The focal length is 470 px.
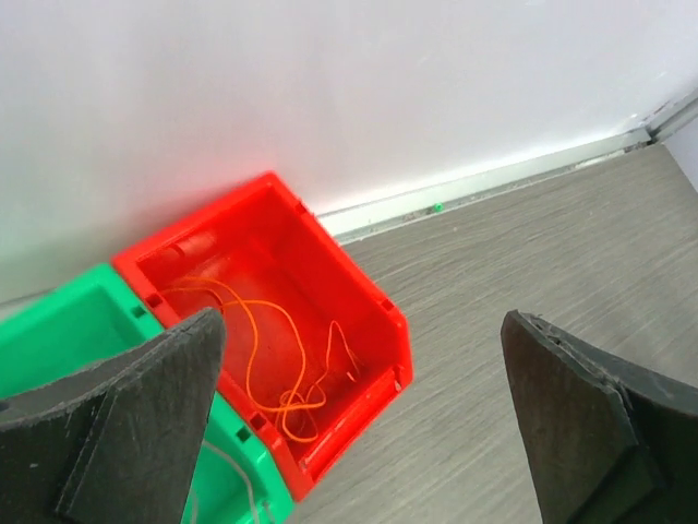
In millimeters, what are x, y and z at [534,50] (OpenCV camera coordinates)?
(136, -154, 334)

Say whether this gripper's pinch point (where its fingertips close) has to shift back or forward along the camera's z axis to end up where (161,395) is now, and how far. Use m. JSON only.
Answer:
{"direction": "back", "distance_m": 0.045}

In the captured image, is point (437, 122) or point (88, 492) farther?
point (437, 122)

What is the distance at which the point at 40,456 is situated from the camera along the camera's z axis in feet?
0.221

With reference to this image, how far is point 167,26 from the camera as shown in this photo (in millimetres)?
189

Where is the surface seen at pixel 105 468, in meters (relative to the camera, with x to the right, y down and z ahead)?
(-0.042, 0.035, 0.083)

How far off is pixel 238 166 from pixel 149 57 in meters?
0.109

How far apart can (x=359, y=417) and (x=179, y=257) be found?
0.523 feet

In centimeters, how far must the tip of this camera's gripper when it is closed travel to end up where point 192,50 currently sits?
14.2

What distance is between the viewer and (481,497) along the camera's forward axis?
36.4 cm

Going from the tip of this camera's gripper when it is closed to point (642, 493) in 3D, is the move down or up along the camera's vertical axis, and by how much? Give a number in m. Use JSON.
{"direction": "down", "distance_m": 0.019}

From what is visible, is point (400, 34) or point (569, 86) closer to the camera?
point (400, 34)

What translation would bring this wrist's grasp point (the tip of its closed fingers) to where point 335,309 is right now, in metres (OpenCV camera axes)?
(-0.016, 0.016, 0.200)

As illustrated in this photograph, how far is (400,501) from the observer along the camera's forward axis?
0.344 meters

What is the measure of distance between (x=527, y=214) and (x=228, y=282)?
0.330 meters

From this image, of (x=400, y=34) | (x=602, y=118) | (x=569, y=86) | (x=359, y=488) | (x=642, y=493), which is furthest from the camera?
(x=602, y=118)

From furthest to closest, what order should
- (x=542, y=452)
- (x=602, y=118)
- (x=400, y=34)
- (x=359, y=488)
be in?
(x=602, y=118)
(x=359, y=488)
(x=400, y=34)
(x=542, y=452)

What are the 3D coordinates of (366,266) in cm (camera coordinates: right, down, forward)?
(1.7, 0.4, 41.6)

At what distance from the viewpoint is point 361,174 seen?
0.396 m

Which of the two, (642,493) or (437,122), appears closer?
(642,493)

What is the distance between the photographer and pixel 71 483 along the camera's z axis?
0.243ft

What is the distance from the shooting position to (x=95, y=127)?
8.65 inches

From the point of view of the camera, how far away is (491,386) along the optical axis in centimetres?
40.8

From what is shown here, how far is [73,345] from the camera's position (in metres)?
0.290

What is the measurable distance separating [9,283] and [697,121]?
83.8cm

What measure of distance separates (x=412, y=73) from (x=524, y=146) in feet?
0.921

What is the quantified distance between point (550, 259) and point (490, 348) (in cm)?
14.0
